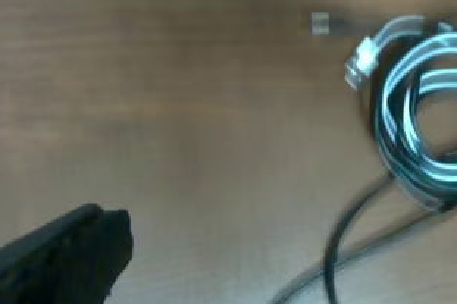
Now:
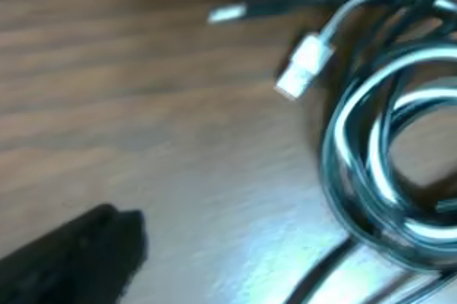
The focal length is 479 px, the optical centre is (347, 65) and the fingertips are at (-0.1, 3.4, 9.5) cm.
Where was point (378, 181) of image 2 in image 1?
[409, 132]
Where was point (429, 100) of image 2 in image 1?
[439, 86]
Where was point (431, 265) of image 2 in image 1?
[438, 196]
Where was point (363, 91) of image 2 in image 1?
[400, 71]
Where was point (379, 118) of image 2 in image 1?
[410, 87]
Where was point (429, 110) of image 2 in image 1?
[439, 97]
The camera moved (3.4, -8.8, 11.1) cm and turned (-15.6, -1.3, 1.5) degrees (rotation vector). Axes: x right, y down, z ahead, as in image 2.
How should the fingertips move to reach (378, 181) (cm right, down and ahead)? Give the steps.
Match in image 1: (409, 132)
Lens distortion: small
Corrected for the turn = (409, 132) rotated by (15.6, 1.3, -1.5) degrees = (420, -1)
Parallax in y = -1 − 181 = -182 px
Pixels from centre = -1 − 65 = -66 px
Depth = (focal length × move down − pixels from centre × move ahead) / parallax = (479 × (-8.8) − (-66) × 11.1) / (-182) = (-4215.2 − (-732.6)) / (-182) = -3482.6 / (-182) = 19.1 cm
Right of the camera = (x − centre x) × depth / focal length = (378 − 347) × 19.1 / 479 = 1.2 cm
Down from the camera = (y − centre y) × depth / focal length = (181 − 65) × 19.1 / 479 = 4.6 cm
Offset = (right, down, depth) − fingertips = (1.2, 4.6, 19.1) − (-0.1, 3.4, 9.5) = (1.3, 1.2, 9.6) cm
Is that point where the fingertips would close? no
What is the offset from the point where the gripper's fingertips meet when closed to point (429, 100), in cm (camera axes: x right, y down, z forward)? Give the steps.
Match in image 1: (439, 86)
Lens distortion: small
Corrected for the turn = (439, 86) rotated by (15.6, 1.3, -1.5) degrees = (452, -49)
Parallax in y = -49 − 100 = -149 px
Pixels from centre = -49 − 65 = -114 px
Depth = (focal length × move down − pixels from centre × move ahead) / parallax = (479 × (-8.8) − (-114) × 11.1) / (-149) = (-4215.2 − (-1265.4)) / (-149) = -2949.8 / (-149) = 19.8 cm
Right of the camera = (x − centre x) × depth / focal length = (429 − 347) × 19.8 / 479 = 3.4 cm
Down from the camera = (y − centre y) × depth / focal length = (100 − 65) × 19.8 / 479 = 1.4 cm
Offset = (right, down, depth) − fingertips = (3.4, 1.4, 19.8) − (-0.1, 3.4, 9.5) = (3.5, -2.0, 10.3) cm
Is that point where the fingertips would close? no
